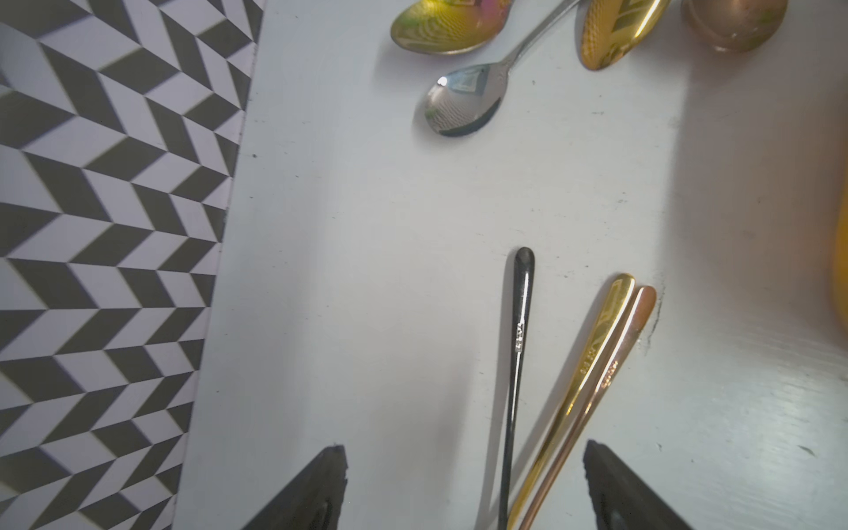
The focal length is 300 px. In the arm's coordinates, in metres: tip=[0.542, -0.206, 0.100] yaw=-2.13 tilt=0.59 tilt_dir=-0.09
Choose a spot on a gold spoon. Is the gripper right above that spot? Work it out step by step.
Gold spoon: pixel (619, 20)
Spot straight below the gripper: (487, 379)
Error right in the picture ≈ 0.073 m
Error up in the picture ≈ 0.181 m
Picture right, in the arm's axes = (cos(yaw), sin(yaw)) = (cos(-2.13), sin(-2.13)) = (-0.531, -0.848)
Picture up, in the arm's axes = (-sin(yaw), cos(yaw)) = (0.848, -0.531)
Move = error right × picture right + error up × picture up = 0.073 × (-0.531, -0.848) + 0.181 × (0.848, -0.531) = (0.115, -0.158) m
Goal = tip + move = (0.542, -0.206) + (0.115, -0.158) = (0.657, -0.364) m
Length of the move = √(0.115² + (-0.158)²) = 0.195 m
Lined up (within 0.02 m)? 0.195 ≥ 0.02, so no
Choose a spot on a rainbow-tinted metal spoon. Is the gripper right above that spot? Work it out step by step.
Rainbow-tinted metal spoon: pixel (440, 26)
Spot straight below the gripper: (487, 379)
Error right in the picture ≈ -0.025 m
Error up in the picture ≈ 0.202 m
Picture right, in the arm's axes = (cos(yaw), sin(yaw)) = (cos(-2.13), sin(-2.13)) = (-0.531, -0.848)
Picture up, in the arm's axes = (-sin(yaw), cos(yaw)) = (0.848, -0.531)
Move = error right × picture right + error up × picture up = -0.025 × (-0.531, -0.848) + 0.202 × (0.848, -0.531) = (0.185, -0.086) m
Goal = tip + move = (0.542, -0.206) + (0.185, -0.086) = (0.727, -0.292) m
Length of the move = √(0.185² + (-0.086)²) = 0.204 m
Lined up (within 0.02 m)? 0.204 ≥ 0.02, so no
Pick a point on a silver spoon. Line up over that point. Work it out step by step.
Silver spoon: pixel (463, 98)
Spot straight below the gripper: (487, 379)
Error right in the picture ≈ -0.011 m
Error up in the picture ≈ 0.161 m
Picture right, in the arm's axes = (cos(yaw), sin(yaw)) = (cos(-2.13), sin(-2.13)) = (-0.531, -0.848)
Picture up, in the arm's axes = (-sin(yaw), cos(yaw)) = (0.848, -0.531)
Move = error right × picture right + error up × picture up = -0.011 × (-0.531, -0.848) + 0.161 × (0.848, -0.531) = (0.142, -0.076) m
Goal = tip + move = (0.542, -0.206) + (0.142, -0.076) = (0.684, -0.282) m
Length of the move = √(0.142² + (-0.076)²) = 0.161 m
Lined up to begin with (within 0.02 m)? 0.161 ≥ 0.02, so no
